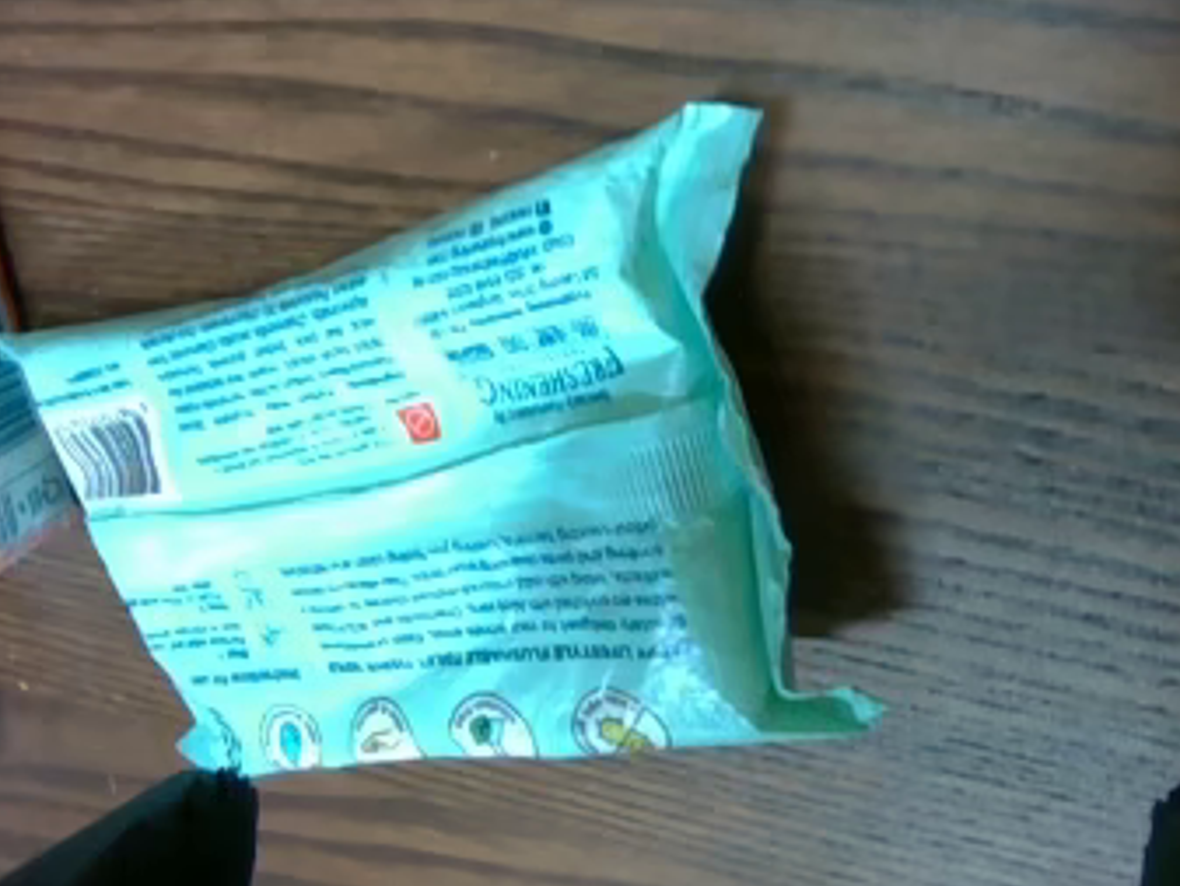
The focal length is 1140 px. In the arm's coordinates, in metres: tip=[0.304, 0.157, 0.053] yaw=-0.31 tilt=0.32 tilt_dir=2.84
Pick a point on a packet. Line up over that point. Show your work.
Packet: pixel (414, 460)
Where the gripper would land: (857, 500)
Offset right in the image ≈ -0.052 m
Offset up in the image ≈ 0.006 m
Image right, in the arm's axes = (cos(yaw), sin(yaw)) = (cos(-0.31), sin(-0.31)) = (0.952, -0.305)
Image up, in the arm's axes = (-sin(yaw), cos(yaw)) = (0.305, 0.952)
Move = offset right × image right + offset up × image up = -0.052 × (0.952, -0.305) + 0.006 × (0.305, 0.952) = (-0.048, 0.022) m
New position = tip + move = (0.304, 0.157) + (-0.048, 0.022) = (0.256, 0.179) m
Length of the move = √((-0.048)² + 0.022²) = 0.053 m
Already lined up (within 0.02 m)? 0.053 ≥ 0.02, so no
